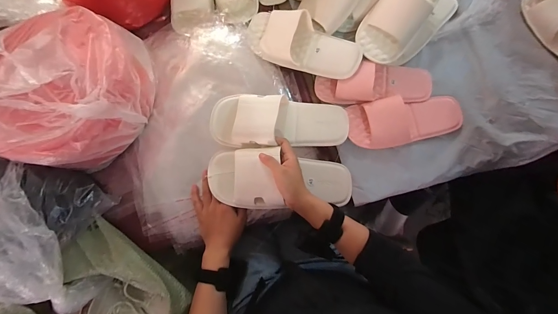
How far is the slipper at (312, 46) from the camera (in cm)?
55.7
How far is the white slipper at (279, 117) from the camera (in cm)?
51.9
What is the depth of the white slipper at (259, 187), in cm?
50.1
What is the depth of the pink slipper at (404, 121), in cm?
52.2
